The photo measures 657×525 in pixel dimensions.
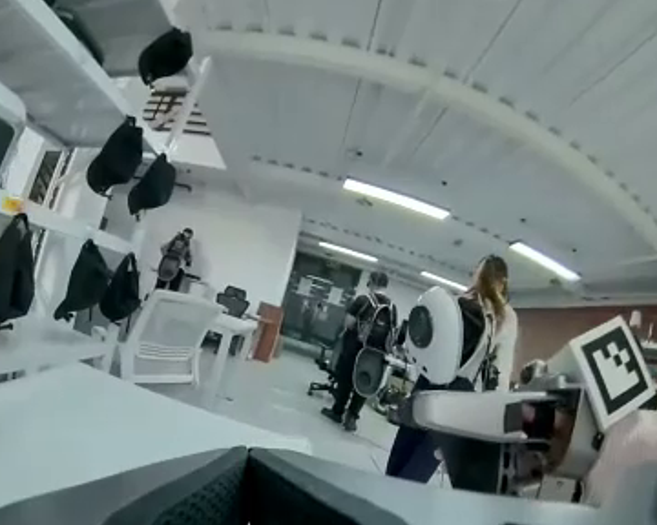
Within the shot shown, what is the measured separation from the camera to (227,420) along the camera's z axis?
21.55 inches

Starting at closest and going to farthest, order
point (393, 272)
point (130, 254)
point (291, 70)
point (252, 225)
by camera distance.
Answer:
1. point (130, 254)
2. point (291, 70)
3. point (252, 225)
4. point (393, 272)

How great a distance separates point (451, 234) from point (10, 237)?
4849 millimetres

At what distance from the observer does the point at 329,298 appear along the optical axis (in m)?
4.616

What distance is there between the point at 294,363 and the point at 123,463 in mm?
4205

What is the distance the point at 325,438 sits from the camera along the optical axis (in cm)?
222.5

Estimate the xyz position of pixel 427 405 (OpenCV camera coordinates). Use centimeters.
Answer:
(7.5, 9.6, 18.3)

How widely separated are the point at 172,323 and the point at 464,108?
94.29 inches

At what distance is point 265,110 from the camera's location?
107.53 inches

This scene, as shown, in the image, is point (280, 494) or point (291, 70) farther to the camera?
point (291, 70)

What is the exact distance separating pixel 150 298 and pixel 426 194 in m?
3.465

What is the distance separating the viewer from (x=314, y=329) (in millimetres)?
4449

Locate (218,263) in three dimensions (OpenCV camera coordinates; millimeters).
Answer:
(-1682, -24, 4059)

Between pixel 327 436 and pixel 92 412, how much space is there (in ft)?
7.900

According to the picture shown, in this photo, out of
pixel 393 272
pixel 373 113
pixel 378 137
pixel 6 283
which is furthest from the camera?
pixel 393 272

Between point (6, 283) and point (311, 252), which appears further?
point (311, 252)

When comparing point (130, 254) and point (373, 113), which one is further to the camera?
point (373, 113)

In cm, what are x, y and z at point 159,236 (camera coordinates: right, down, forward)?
(-268.6, -53.1, 396.8)

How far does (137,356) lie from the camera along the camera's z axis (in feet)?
3.306

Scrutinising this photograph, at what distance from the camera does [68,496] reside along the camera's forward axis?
1.34 inches

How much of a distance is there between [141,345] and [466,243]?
471.7 centimetres

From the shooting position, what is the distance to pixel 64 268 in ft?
2.978

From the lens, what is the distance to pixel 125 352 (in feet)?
3.132
